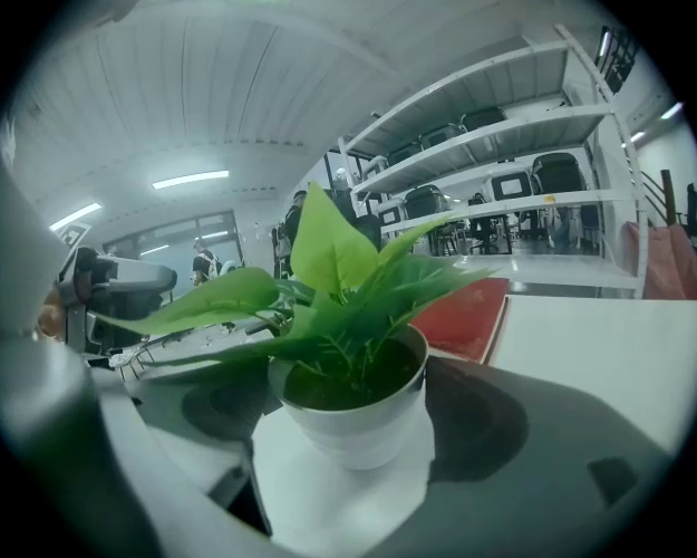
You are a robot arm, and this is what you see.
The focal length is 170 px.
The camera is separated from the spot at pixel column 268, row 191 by 3.78 m.
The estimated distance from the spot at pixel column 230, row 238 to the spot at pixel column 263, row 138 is 2.47 m.
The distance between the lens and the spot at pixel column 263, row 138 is 1.90 m.
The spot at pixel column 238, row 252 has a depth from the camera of 3.57 m.
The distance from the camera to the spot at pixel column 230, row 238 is 3.44 m.
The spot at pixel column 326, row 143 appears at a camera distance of 2.27 m.
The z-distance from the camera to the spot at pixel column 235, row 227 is 3.49 m.
